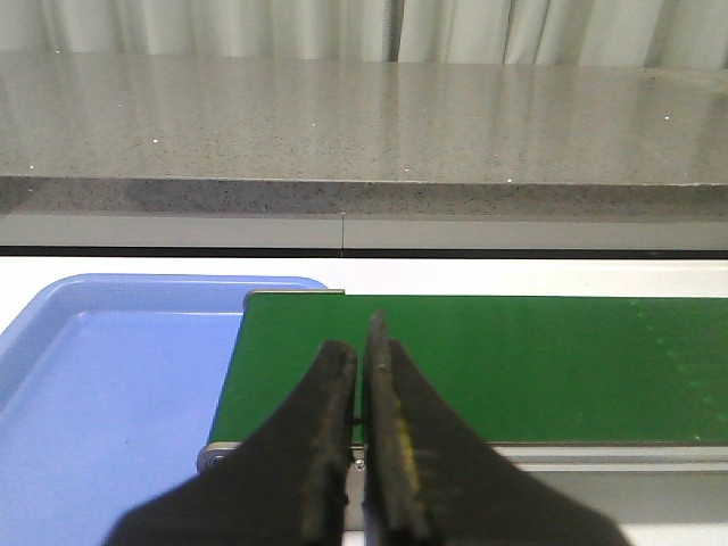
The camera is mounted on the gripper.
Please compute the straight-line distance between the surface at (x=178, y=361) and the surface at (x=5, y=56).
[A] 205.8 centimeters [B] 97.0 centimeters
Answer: B
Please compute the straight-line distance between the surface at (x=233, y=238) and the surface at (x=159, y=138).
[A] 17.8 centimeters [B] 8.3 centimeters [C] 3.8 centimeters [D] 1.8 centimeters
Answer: A
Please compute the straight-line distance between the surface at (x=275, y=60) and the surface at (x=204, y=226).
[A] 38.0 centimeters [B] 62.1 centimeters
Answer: B
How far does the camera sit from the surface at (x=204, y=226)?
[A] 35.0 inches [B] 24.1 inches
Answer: B
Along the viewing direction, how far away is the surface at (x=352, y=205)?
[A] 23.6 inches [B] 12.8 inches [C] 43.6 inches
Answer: A
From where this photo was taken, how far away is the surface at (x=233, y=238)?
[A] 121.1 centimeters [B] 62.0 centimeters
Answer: B
